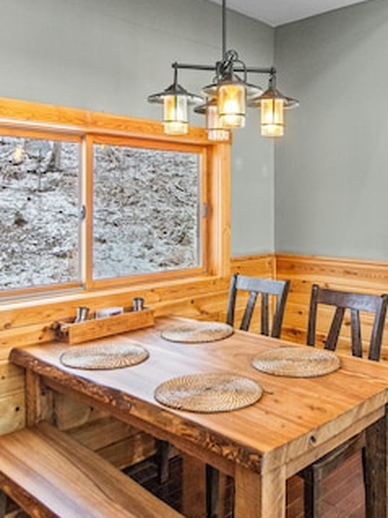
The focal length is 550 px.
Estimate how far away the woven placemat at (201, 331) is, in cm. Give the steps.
Endpoints: (160, 332), (234, 332)
Real size ~ 34.6 cm
Size in the image = 234 - 160 = 74 px
Distance from the camera = focal length * real size / size in the image = 550 * 34.6 / 74 = 257.2 cm
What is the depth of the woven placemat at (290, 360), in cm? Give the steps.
Endpoints: (250, 362), (341, 362)
Real size ~ 35.0 cm
Size in the image = 341 - 250 = 91 px
Distance from the camera = focal length * real size / size in the image = 550 * 35.0 / 91 = 211.5 cm
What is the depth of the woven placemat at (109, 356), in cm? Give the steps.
Endpoints: (59, 359), (149, 353)
Real size ~ 36.4 cm
Size in the image = sqrt((149 - 59)**2 + (359 - 353)**2) = 90 px
Distance from the camera = focal length * real size / size in the image = 550 * 36.4 / 90 = 222.4 cm
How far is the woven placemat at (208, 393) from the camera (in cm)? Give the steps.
Endpoints: (154, 395), (263, 391)
Real size ~ 36.1 cm
Size in the image = sqrt((263 - 154)**2 + (395 - 391)**2) = 109 px
Distance from the camera = focal length * real size / size in the image = 550 * 36.1 / 109 = 182.2 cm
